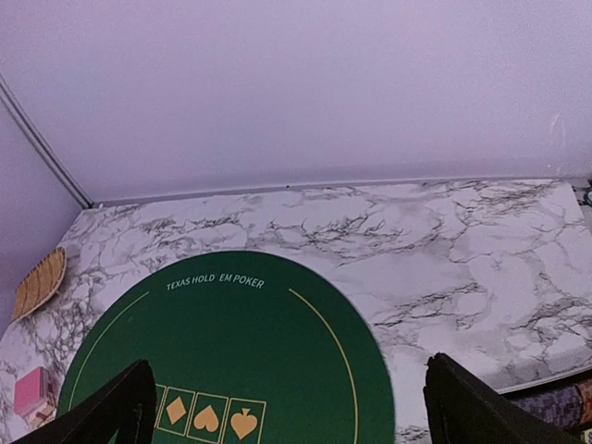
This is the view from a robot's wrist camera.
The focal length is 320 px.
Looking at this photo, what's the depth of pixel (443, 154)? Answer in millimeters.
421mm
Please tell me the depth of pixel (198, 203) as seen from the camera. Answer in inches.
23in
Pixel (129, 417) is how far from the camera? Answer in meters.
0.08m
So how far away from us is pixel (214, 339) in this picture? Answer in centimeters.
37cm
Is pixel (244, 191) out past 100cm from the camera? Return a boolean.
false
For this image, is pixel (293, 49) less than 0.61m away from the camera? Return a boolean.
true
